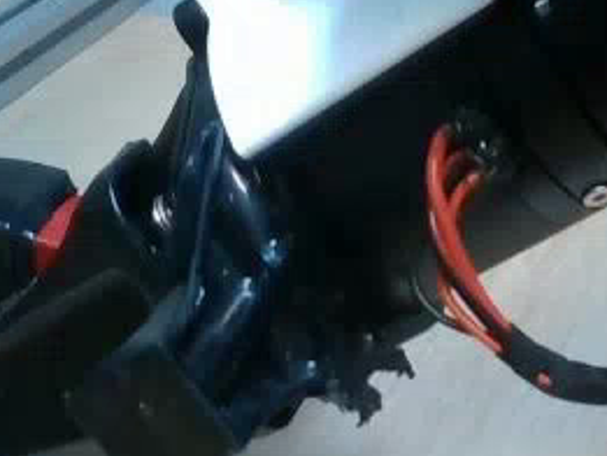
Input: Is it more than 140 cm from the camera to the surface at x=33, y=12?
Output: no
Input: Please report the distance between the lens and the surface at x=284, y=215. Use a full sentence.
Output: The distance between the lens and the surface at x=284, y=215 is 24.2 cm.
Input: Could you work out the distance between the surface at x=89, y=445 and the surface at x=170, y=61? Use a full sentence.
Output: distance from the surface at x=89, y=445 to the surface at x=170, y=61 is roughly 34.7 cm
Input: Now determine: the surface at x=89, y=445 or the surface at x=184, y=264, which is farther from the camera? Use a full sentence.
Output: Between the surface at x=89, y=445 and the surface at x=184, y=264, the greater distance from the camera belongs to the surface at x=89, y=445.
